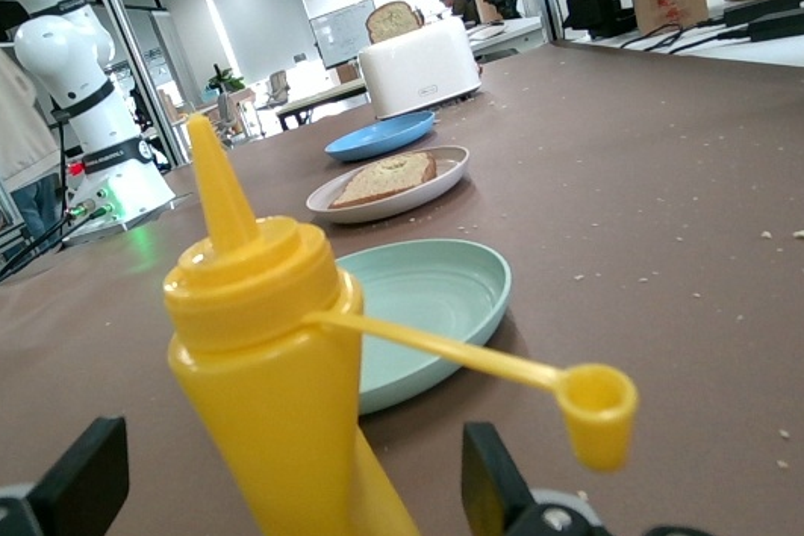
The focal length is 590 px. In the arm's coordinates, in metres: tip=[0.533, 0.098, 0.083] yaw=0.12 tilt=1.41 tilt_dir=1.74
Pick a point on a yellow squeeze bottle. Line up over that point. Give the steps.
Yellow squeeze bottle: at (268, 377)
Spot straight below the gripper: below the picture
Error right in the picture ≈ 0.010 m
Error up in the picture ≈ -0.040 m, after correcting for the viewing angle (in raw pixels, the point is above the landing spot)
Picture right, in the arm's axes = (cos(yaw), sin(yaw)) = (cos(0.12), sin(0.12)) = (0.993, 0.120)
Picture up, in the arm's axes = (-sin(yaw), cos(yaw)) = (-0.120, 0.993)
Move = error right × picture right + error up × picture up = 0.010 × (0.993, 0.120) + (-0.040) × (-0.120, 0.993) = (0.015, -0.039) m
New position = tip + move = (0.533, 0.098) + (0.015, -0.039) = (0.548, 0.059) m
Distance to move = √(0.015² + (-0.039)²) = 0.042 m
Lined up before moving (within 0.02 m)? 0.042 ≥ 0.02, so no
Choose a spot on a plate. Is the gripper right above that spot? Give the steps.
Plate: at (444, 286)
Spot straight below the gripper: below the picture
Error right in the picture ≈ 0.065 m
Error up in the picture ≈ 0.238 m
Picture right, in the arm's axes = (cos(yaw), sin(yaw)) = (cos(0.12), sin(0.12)) = (0.993, 0.120)
Picture up, in the arm's axes = (-sin(yaw), cos(yaw)) = (-0.120, 0.993)
Move = error right × picture right + error up × picture up = 0.065 × (0.993, 0.120) + 0.238 × (-0.120, 0.993) = (0.036, 0.244) m
New position = tip + move = (0.533, 0.098) + (0.036, 0.244) = (0.569, 0.342) m
Distance to move = √(0.036² + 0.244²) = 0.247 m
Lined up (within 0.02 m)? 0.247 ≥ 0.02, so no
